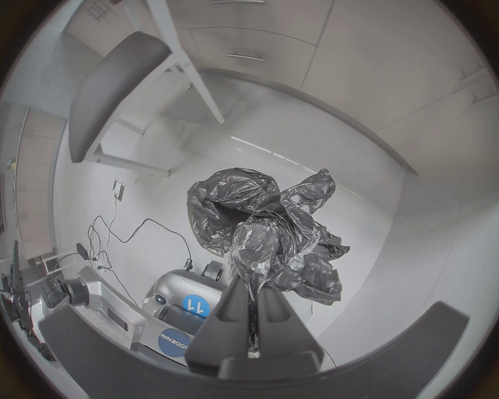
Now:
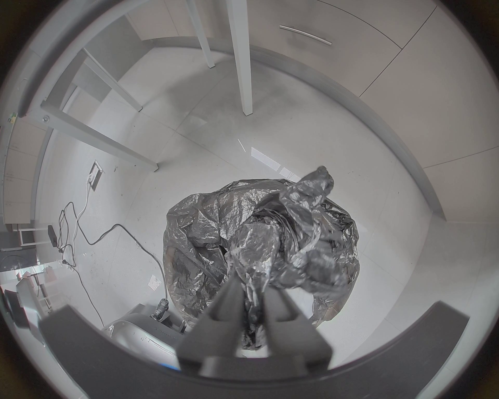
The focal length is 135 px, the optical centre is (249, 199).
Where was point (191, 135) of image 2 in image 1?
[187, 146]
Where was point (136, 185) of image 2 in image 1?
[156, 188]
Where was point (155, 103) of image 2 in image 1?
[154, 126]
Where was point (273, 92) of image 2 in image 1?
[237, 101]
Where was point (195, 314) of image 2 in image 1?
[205, 239]
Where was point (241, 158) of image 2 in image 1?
[223, 156]
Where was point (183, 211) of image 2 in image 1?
[194, 189]
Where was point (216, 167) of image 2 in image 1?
[208, 165]
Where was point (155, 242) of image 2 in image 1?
[178, 223]
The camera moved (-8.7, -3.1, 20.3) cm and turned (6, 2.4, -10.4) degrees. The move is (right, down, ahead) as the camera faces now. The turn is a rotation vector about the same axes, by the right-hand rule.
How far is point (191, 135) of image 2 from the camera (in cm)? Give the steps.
Match in image 1: (187, 146)
Lens distortion: too large to triangulate
Estimated depth ~ 40.9 cm
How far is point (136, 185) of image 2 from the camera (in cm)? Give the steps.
Match in image 1: (156, 188)
Lens distortion: too large to triangulate
Estimated depth ~ 40.4 cm
